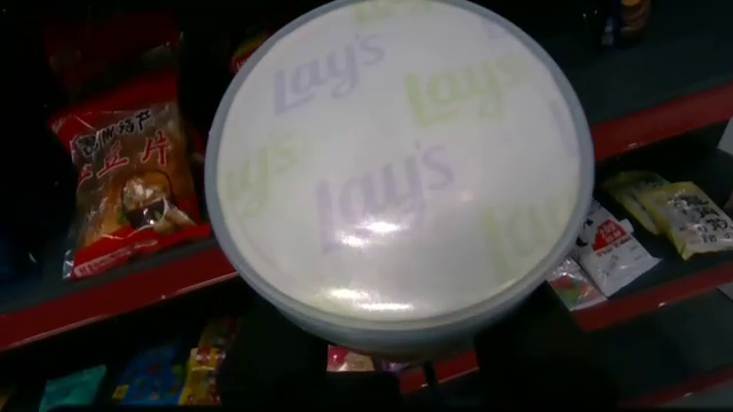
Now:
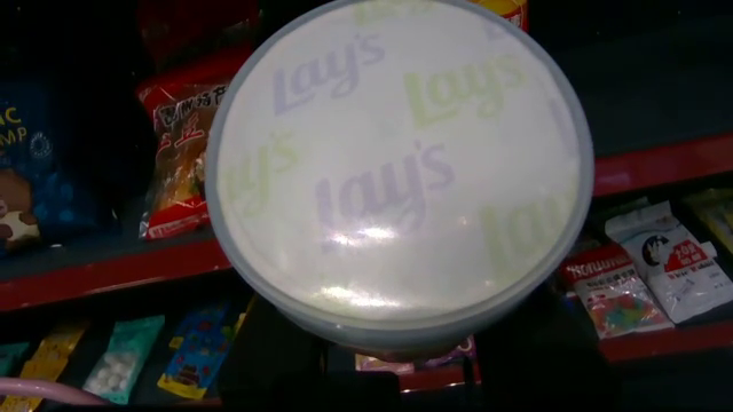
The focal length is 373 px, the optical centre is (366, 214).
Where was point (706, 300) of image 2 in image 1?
[629, 271]
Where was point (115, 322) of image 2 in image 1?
[45, 381]
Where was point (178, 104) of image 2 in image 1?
[98, 133]
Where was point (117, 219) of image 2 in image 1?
[36, 262]
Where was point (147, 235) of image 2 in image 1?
[72, 274]
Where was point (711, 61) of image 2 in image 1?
[601, 58]
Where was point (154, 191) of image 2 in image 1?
[77, 227]
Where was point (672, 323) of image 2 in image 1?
[605, 296]
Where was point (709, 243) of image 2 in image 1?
[626, 220]
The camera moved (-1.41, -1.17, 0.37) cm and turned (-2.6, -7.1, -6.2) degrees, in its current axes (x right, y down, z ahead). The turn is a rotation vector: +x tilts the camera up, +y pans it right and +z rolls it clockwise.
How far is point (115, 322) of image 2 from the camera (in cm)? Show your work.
Match in image 1: (45, 381)
Lens distortion: small
Without the rotation = (45, 381) rotated by (2.6, 7.1, 6.2) degrees = (109, 318)
Parallax in x = 109 - 115 = -6 px, too small to triangulate
Estimated depth ≈ 96.7 cm
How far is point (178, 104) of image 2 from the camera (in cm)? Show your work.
Match in image 1: (98, 133)
Lens distortion: small
Without the rotation = (98, 133) rotated by (2.6, 7.1, 6.2) degrees = (170, 97)
Parallax in x = 170 - 178 = -8 px, too small to triangulate
Estimated depth ≈ 52.7 cm
